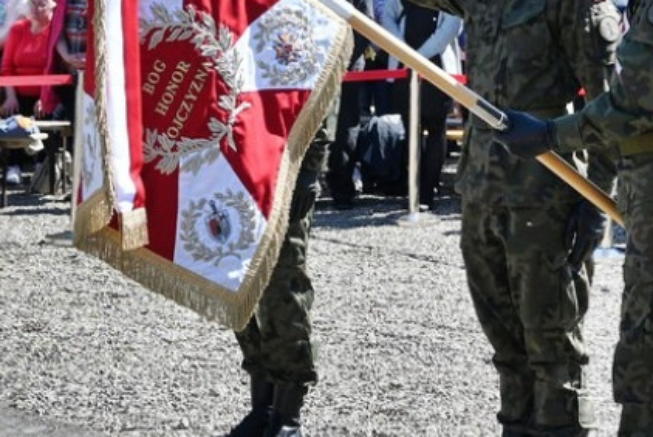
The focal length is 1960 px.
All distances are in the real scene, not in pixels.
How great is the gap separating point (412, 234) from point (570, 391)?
23.3ft

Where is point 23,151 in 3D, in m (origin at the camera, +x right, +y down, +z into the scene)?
(-2.44, -0.55, 16.16)

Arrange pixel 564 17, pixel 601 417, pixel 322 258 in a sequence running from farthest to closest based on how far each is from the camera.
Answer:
pixel 322 258, pixel 601 417, pixel 564 17

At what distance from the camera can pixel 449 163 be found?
17125mm

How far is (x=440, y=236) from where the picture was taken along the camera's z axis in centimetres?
1312

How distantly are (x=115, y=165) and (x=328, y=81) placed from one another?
1.26 meters

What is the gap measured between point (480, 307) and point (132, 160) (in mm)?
1310

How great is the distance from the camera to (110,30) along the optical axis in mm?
5782

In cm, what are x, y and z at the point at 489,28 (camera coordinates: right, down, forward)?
(52, -60, 619)

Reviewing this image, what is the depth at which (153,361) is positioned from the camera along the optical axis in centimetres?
899

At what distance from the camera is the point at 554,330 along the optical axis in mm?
6093

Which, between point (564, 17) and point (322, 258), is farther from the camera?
point (322, 258)

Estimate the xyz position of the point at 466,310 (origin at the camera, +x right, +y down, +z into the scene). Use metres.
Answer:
(0.73, 0.48, 10.25)

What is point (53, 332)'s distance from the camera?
981cm

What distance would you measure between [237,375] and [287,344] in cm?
154

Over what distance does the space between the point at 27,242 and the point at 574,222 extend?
7.59 m

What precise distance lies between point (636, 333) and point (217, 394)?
310 centimetres

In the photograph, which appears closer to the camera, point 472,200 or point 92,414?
point 472,200

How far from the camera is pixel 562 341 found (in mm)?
6099

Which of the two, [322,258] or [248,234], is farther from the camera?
[322,258]

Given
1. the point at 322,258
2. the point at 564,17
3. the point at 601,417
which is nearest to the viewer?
the point at 564,17

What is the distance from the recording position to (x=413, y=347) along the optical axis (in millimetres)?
9256

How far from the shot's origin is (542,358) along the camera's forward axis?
6.13 m
